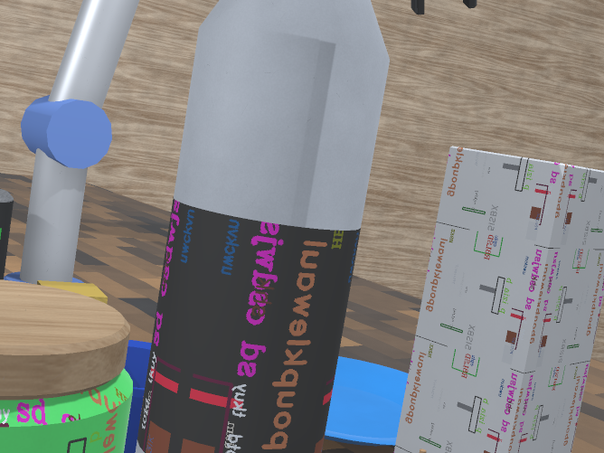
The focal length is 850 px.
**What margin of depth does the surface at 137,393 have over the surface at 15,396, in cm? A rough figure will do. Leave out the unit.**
22

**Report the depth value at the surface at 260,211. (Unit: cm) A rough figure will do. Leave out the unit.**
35

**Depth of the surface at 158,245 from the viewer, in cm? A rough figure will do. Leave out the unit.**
121

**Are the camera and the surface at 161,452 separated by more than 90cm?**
no

